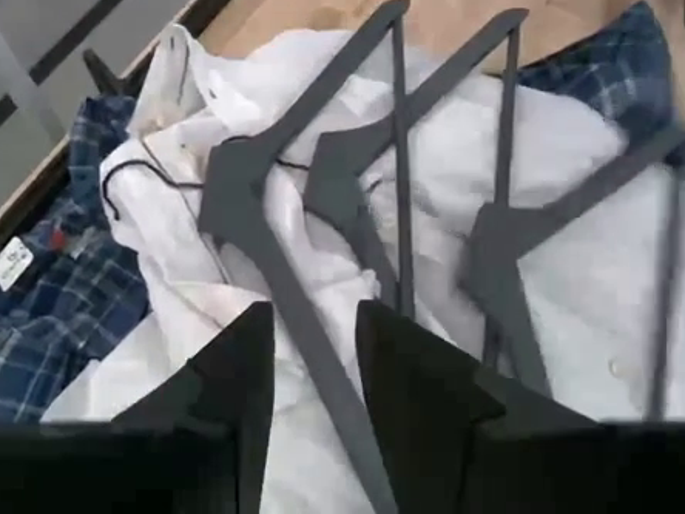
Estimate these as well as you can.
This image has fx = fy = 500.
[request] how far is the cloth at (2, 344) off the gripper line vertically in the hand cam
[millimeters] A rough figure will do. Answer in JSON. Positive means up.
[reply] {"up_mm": -144}
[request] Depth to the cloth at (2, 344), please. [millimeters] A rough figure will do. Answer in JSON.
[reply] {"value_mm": 372}
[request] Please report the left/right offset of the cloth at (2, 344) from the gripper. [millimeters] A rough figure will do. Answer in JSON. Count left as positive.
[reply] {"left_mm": 215}
